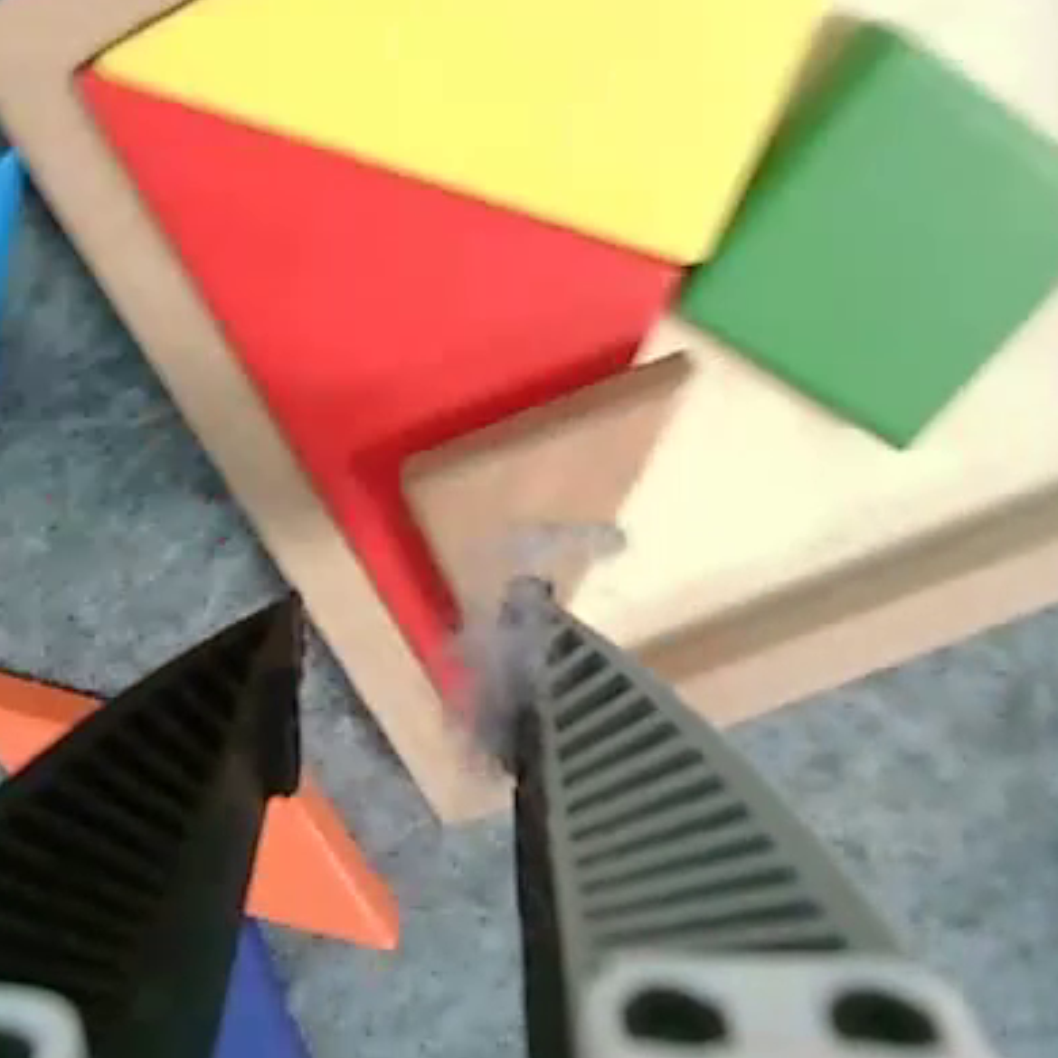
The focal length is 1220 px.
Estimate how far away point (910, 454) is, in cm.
15.1
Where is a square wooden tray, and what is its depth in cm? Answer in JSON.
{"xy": [44, 42], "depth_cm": 12.7}
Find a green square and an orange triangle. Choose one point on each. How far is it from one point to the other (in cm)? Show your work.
Green square: at (899, 234), depth ≈ 13.0 cm
Orange triangle: at (302, 866), depth ≈ 17.8 cm
Offset in the image plane ≈ 10.6 cm
Depth offset = 17.8 - 13.0 = 4.8 cm
Straight-line distance = √(offset in the image plane² + depth offset²) = √(10.6² + 4.8²) = 11.6 cm
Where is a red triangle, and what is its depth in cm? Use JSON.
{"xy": [359, 291], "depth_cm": 13.7}
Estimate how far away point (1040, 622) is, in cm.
16.4
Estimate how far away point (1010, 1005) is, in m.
0.196
